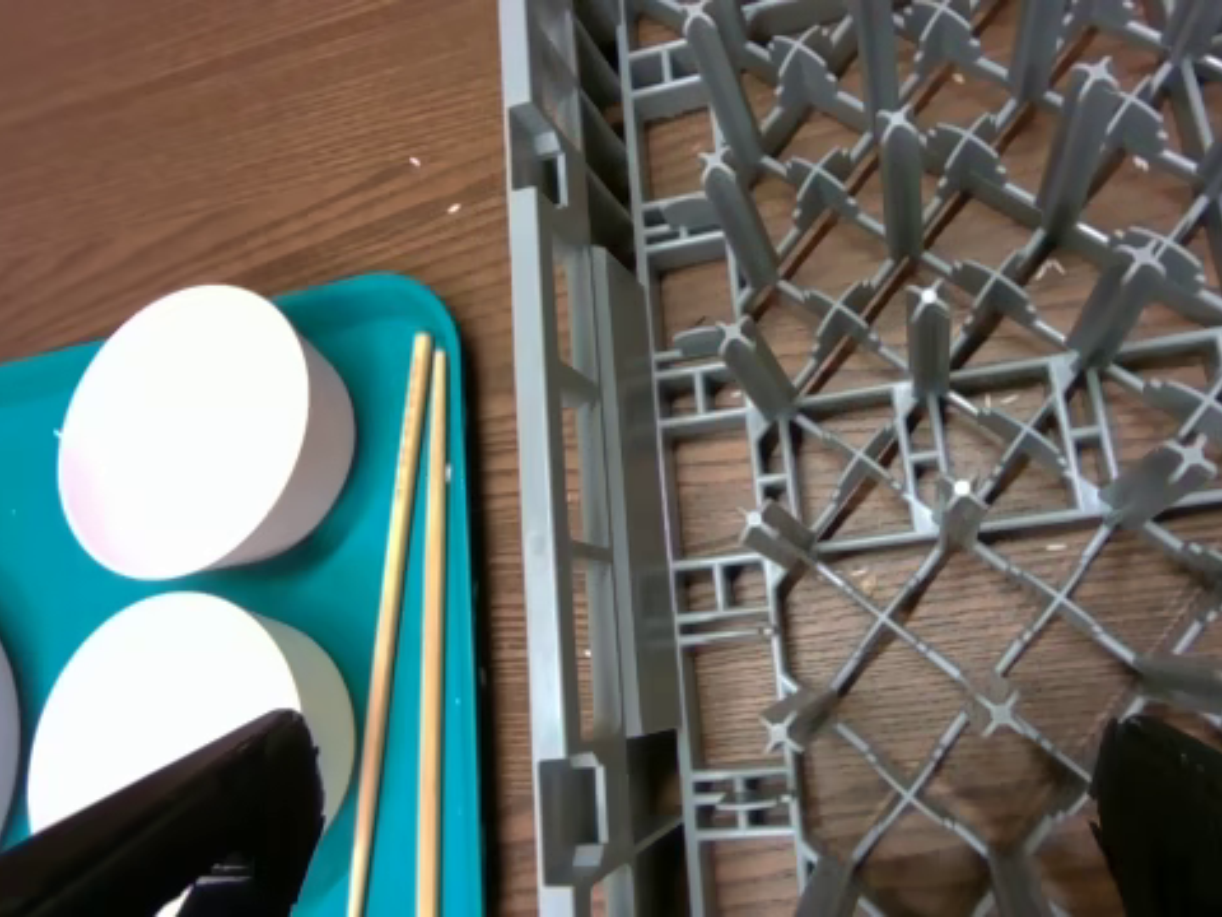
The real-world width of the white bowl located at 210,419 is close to 119 mm.
